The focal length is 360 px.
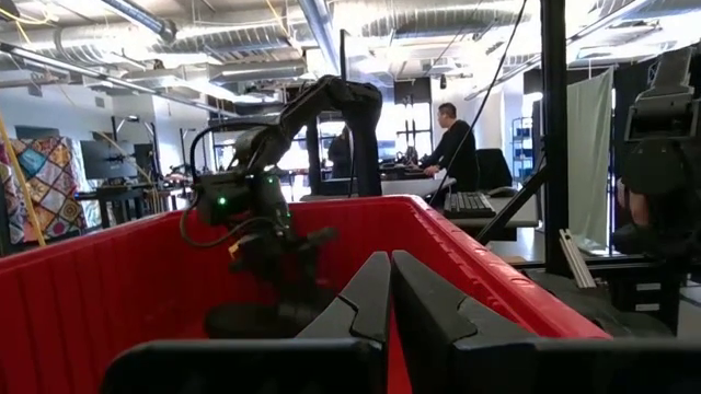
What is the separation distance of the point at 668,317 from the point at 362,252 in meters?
0.71

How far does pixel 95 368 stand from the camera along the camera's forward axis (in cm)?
38.6

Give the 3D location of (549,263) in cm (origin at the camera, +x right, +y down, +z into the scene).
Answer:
(40.8, 13.0, 73.5)

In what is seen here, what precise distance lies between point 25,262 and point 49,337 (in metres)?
0.08

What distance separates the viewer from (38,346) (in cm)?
32.9

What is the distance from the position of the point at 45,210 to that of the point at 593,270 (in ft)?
19.86

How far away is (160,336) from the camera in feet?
1.65

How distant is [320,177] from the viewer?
1342 mm

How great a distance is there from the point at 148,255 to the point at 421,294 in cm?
52.8

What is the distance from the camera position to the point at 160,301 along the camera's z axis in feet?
1.69

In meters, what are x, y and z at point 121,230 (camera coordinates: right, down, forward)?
(-0.302, 0.039, 0.457)

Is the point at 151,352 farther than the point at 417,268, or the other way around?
the point at 417,268

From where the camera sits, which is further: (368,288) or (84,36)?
(84,36)

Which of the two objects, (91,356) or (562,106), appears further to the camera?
(562,106)

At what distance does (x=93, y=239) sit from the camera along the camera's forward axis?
41.1 cm

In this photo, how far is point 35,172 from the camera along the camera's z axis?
185.59 inches

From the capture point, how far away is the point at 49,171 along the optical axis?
4.74 m
